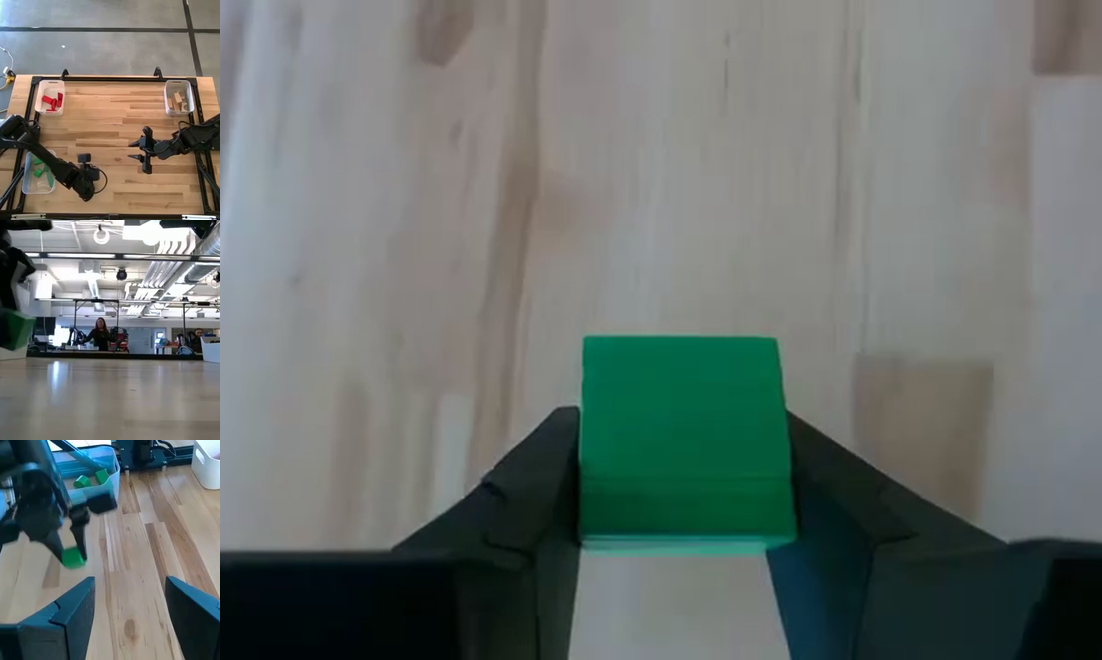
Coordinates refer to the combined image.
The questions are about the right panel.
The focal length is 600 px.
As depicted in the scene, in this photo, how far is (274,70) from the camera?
0.555 feet

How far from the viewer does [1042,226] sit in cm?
14.5

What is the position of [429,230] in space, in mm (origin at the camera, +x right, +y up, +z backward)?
(-63, 27, -158)

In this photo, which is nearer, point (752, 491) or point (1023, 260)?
point (752, 491)

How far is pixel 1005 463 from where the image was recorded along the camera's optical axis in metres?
0.139

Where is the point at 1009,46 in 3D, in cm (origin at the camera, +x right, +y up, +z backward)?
(8.4, 6.9, -15.0)

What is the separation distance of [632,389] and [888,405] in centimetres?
8.3

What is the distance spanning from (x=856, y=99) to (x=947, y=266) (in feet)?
0.154

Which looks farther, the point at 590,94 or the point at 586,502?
the point at 590,94

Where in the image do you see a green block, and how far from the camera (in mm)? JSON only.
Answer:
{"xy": [680, 441], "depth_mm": 80}

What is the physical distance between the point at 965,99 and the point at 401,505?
0.174 meters

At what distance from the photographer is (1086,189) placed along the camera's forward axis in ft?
0.475

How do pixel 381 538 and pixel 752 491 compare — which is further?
pixel 381 538

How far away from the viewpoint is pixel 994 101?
14.9cm

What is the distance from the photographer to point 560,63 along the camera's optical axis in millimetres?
161

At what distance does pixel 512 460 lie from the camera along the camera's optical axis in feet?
0.261

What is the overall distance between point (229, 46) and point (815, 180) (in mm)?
179

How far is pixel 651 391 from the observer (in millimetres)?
82
